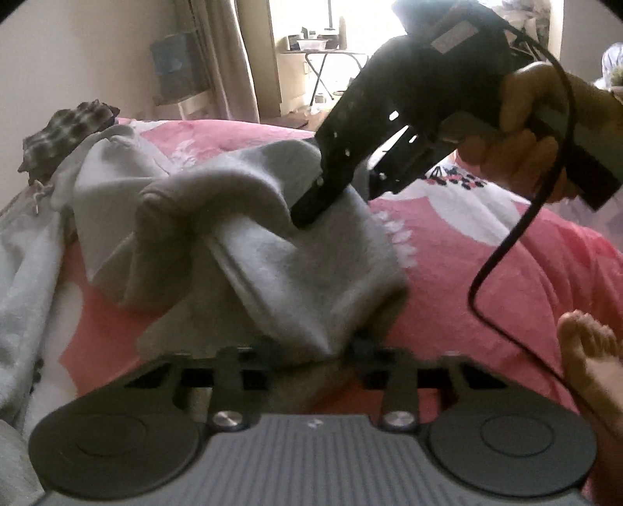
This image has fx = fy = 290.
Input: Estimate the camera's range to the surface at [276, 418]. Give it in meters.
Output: Roughly 0.062m from the viewpoint.
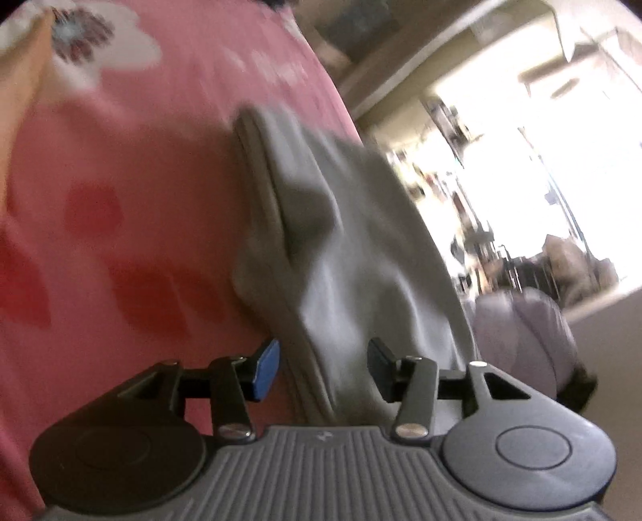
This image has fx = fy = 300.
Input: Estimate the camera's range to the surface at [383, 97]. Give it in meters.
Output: Roughly 1.758m from the viewpoint.
